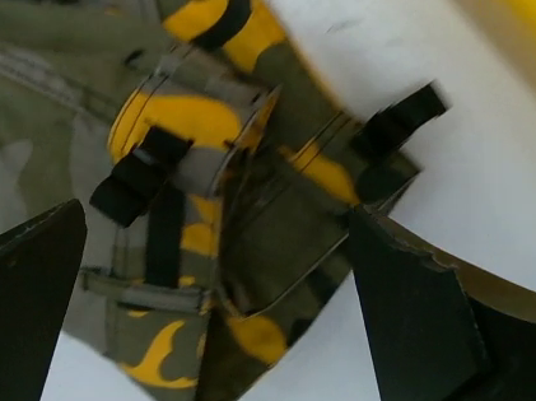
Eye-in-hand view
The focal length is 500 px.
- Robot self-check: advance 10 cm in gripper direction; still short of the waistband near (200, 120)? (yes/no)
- no
